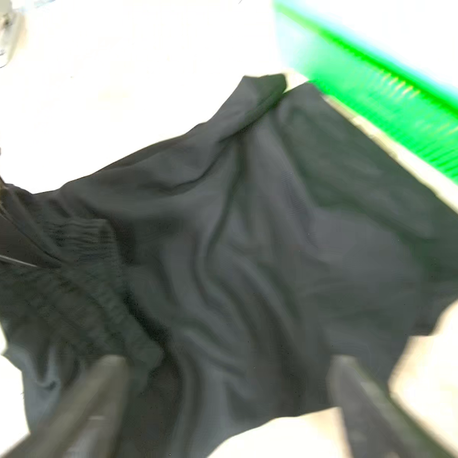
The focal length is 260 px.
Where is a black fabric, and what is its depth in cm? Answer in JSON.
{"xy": [292, 255], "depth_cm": 23.0}
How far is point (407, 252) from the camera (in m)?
0.21
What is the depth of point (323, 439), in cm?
18.1
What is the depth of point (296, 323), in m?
0.21
